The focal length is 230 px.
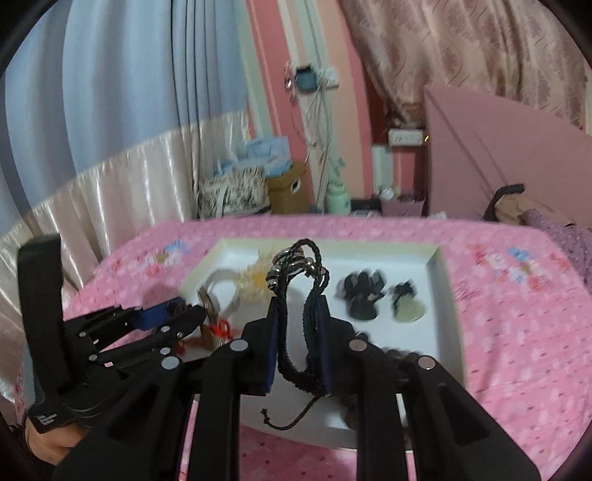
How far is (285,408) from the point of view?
0.540 feet

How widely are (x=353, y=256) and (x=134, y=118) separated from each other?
0.65m

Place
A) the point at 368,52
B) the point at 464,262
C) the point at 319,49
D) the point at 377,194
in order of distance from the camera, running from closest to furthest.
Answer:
1. the point at 464,262
2. the point at 368,52
3. the point at 319,49
4. the point at 377,194

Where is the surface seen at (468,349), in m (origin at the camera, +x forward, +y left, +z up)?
(0.161, -0.171, -0.106)

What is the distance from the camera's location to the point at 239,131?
98.5 centimetres

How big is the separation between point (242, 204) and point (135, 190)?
0.35 meters

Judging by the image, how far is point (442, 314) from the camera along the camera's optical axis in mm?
202

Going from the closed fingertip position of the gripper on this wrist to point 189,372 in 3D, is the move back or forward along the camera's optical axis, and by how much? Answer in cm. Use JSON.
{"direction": "back", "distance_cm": 6.3}

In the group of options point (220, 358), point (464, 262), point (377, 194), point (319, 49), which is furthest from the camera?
point (377, 194)

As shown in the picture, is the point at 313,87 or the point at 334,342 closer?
the point at 334,342

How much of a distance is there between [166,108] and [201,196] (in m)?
0.33

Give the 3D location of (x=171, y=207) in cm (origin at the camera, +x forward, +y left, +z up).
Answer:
(60.4, 37.7, 10.5)

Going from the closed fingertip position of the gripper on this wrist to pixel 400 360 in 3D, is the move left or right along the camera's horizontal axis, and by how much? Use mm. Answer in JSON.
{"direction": "right", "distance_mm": 37}

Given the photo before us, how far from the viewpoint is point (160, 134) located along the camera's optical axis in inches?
19.63

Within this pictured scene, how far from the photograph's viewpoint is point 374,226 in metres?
0.36

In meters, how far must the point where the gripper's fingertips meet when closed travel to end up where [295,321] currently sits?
0.13

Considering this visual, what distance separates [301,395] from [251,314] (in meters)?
0.12

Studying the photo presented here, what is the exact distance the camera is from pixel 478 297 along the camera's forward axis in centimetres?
20.1

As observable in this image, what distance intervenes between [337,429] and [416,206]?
905 mm

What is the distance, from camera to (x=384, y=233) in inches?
13.55

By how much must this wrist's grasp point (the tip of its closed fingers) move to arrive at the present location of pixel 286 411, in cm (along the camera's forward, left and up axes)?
(3.2, 1.0, -11.3)

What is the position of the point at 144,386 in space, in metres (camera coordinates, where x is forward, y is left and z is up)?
(0.050, 0.049, -0.046)

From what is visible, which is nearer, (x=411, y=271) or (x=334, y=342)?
(x=334, y=342)

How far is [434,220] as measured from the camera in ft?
1.15

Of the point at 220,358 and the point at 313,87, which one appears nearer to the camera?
the point at 220,358

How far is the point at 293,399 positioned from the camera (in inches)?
6.74

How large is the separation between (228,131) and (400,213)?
0.86 m
